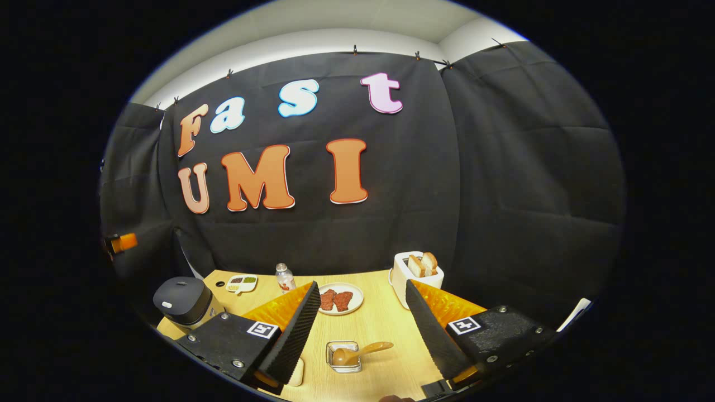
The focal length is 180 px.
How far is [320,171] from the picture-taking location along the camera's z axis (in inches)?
29.20

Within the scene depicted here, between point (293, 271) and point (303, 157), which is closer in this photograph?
point (303, 157)

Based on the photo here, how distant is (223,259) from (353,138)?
1030mm

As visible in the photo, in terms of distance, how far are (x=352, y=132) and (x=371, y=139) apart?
94mm

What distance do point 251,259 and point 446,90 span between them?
1.515 metres

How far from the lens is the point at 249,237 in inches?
29.61

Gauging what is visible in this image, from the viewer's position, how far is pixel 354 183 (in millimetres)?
771

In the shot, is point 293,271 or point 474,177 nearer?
point 474,177

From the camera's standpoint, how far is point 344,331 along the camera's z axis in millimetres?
408

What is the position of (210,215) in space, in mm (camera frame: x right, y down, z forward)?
(-785, 61, 701)

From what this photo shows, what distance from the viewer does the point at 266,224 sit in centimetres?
75.2

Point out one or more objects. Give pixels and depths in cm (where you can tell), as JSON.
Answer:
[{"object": "cream-coloured box", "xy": [296, 371]}, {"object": "cooker", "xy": [181, 301]}, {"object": "small bottle", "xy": [285, 278], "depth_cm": 53.8}, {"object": "divided sauce dish", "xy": [240, 283], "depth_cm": 63.5}, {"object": "wire chopstick holder", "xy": [343, 363]}]

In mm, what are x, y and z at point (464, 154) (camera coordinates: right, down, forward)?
(538, -293, 760)

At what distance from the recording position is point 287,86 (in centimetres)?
62.8

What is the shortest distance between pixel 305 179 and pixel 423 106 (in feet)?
2.338

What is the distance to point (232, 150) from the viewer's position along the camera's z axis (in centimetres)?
65.3

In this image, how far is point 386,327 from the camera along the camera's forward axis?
41.4cm

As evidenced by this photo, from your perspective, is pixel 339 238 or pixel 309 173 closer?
pixel 309 173
